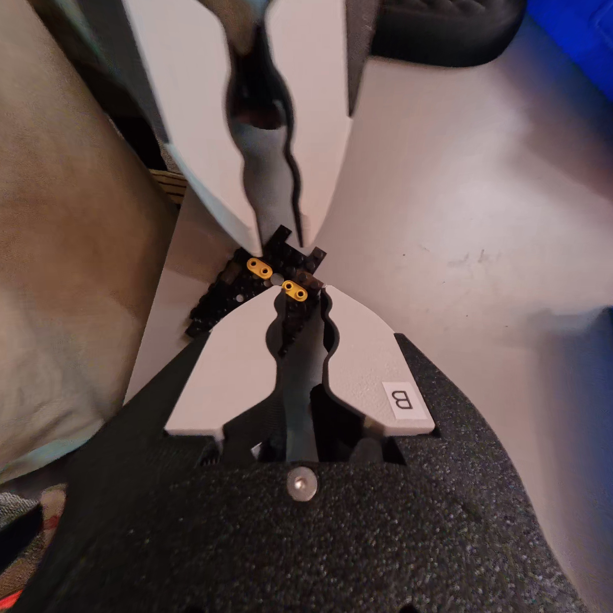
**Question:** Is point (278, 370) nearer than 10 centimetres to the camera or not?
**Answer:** yes

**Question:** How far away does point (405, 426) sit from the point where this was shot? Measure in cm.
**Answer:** Looks like 6.5 centimetres.

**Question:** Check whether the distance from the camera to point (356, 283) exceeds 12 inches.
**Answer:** no

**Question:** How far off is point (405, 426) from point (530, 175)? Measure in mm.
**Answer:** Looks like 199 millimetres.

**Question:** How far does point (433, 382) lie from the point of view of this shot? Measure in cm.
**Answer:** Estimated at 7.6 centimetres.

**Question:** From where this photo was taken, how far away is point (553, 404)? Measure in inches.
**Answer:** Estimated at 5.8 inches.

